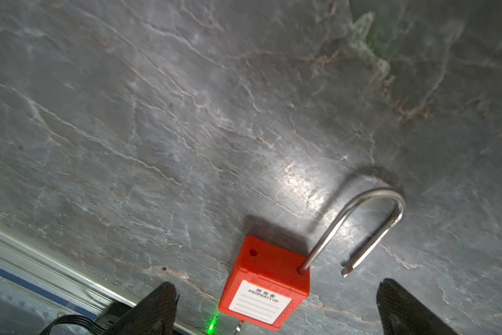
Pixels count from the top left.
A laser rangefinder at the camera fires one pulse that strikes both the key located at (239, 328) and the red padlock located at (265, 293). Does the reflection off the key located at (239, 328) come back earlier?
[A] no
[B] yes
A

If the camera faces along -z, as in OpenGL, which would have the smaller z coordinate, the key located at (239, 328) or the red padlock located at (265, 293)?
[A] the key
[B] the red padlock
A

